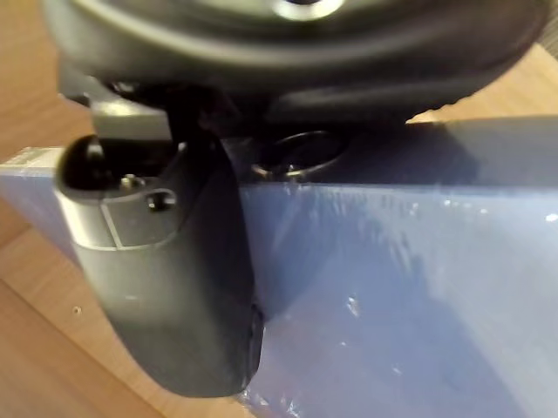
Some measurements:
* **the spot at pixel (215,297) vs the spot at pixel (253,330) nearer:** The spot at pixel (215,297).
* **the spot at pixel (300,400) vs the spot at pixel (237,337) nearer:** The spot at pixel (237,337).
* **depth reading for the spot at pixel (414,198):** 56 millimeters.
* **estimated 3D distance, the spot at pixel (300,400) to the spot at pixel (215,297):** 103 millimeters.
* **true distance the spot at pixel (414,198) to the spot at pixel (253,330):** 62 millimeters.
